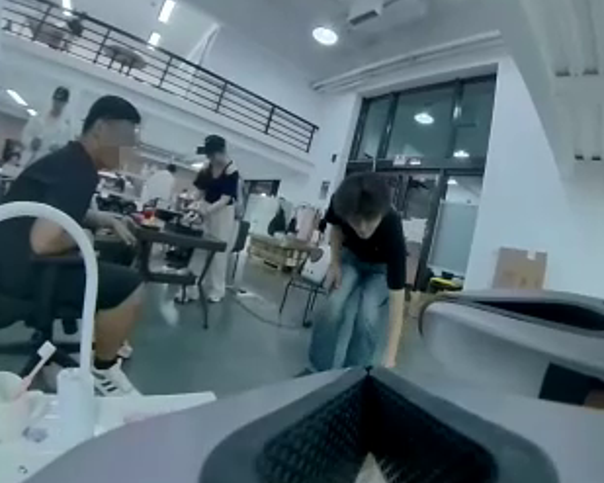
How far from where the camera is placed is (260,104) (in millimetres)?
6330

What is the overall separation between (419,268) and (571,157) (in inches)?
116.71

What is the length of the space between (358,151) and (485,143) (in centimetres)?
285.0

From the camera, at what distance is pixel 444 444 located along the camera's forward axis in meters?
0.061

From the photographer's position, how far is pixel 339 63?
6.397 metres

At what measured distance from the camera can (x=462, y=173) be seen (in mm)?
4483

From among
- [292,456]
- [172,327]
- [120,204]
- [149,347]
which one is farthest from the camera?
[120,204]

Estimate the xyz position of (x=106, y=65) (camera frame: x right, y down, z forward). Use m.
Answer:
(-3.795, -3.170, 4.714)

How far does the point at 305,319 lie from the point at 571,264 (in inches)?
132.28

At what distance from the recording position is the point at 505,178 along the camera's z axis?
3.599 metres

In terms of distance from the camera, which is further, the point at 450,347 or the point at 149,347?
the point at 149,347

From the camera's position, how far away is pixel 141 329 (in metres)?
1.892

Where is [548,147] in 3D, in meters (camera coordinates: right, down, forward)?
(3.427, -1.324, 3.153)

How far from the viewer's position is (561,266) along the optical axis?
9.461ft

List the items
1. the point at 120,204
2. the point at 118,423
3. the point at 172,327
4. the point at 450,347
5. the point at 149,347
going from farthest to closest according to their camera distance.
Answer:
1. the point at 120,204
2. the point at 172,327
3. the point at 149,347
4. the point at 118,423
5. the point at 450,347

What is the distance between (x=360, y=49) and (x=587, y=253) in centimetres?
597.2

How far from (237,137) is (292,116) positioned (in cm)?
152.4

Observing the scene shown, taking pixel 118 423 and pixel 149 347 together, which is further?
pixel 149 347

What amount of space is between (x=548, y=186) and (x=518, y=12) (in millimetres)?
3008

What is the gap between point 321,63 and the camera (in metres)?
6.620

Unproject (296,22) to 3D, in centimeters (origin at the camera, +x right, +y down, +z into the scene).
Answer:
(-30.0, -471.8, 554.2)

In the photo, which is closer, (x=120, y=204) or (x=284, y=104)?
(x=120, y=204)

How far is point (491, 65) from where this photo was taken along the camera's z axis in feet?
13.022
